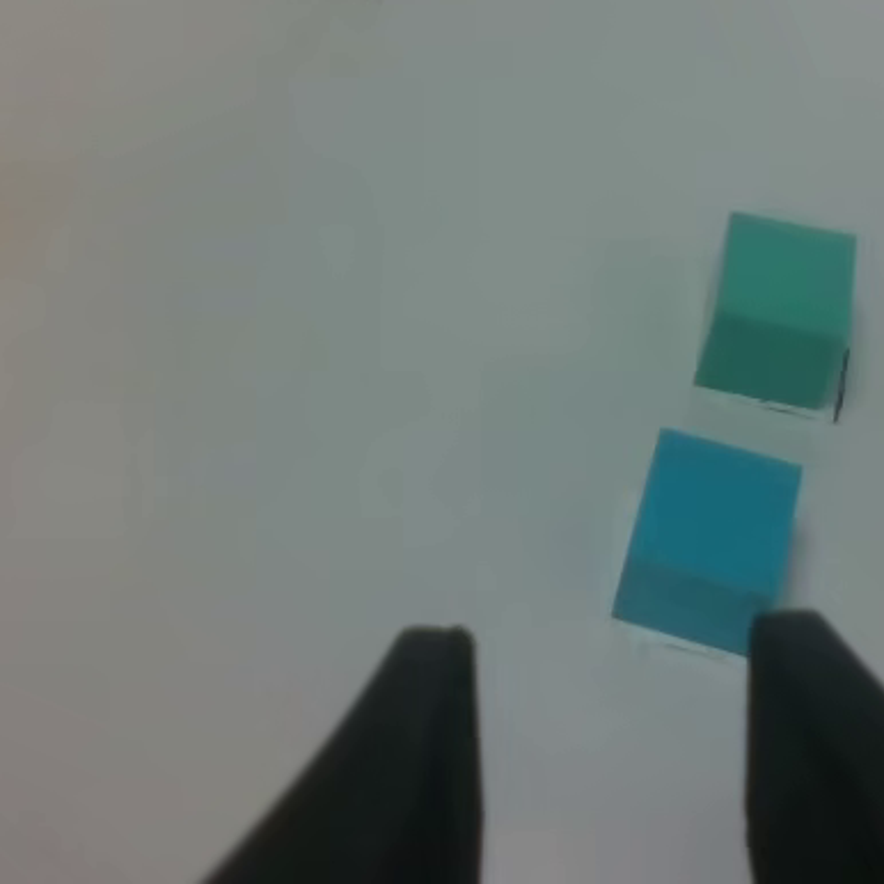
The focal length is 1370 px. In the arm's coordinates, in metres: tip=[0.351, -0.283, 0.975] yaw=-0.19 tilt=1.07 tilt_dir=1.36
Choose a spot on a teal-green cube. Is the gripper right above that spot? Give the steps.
Teal-green cube: at (779, 310)
Where the gripper would land: below the image
Gap right in the image ≈ 0.074 m
Gap up in the image ≈ 0.211 m
Image right, in the arm's axes = (cos(yaw), sin(yaw)) = (cos(-0.19), sin(-0.19)) = (0.982, -0.189)
Image up, in the arm's axes = (-sin(yaw), cos(yaw)) = (0.189, 0.982)
Move = gap right × image right + gap up × image up = 0.074 × (0.982, -0.189) + 0.211 × (0.189, 0.982) = (0.113, 0.193) m
Goal = tip + move = (0.351, -0.283) + (0.113, 0.193) = (0.464, -0.090) m
Distance to move = √(0.113² + 0.193²) = 0.224 m
Lined up (within 0.02 m)? 0.224 ≥ 0.02, so no
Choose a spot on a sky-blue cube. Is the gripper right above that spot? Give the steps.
Sky-blue cube: at (711, 537)
Where the gripper would land: below the image
Gap right in the image ≈ 0.047 m
Gap up in the image ≈ 0.133 m
Image right, in the arm's axes = (cos(yaw), sin(yaw)) = (cos(-0.19), sin(-0.19)) = (0.982, -0.189)
Image up, in the arm's axes = (-sin(yaw), cos(yaw)) = (0.189, 0.982)
Move = gap right × image right + gap up × image up = 0.047 × (0.982, -0.189) + 0.133 × (0.189, 0.982) = (0.071, 0.122) m
Goal = tip + move = (0.351, -0.283) + (0.071, 0.122) = (0.422, -0.161) m
Distance to move = √(0.071² + 0.122²) = 0.141 m
Lined up (within 0.02 m)? 0.141 ≥ 0.02, so no
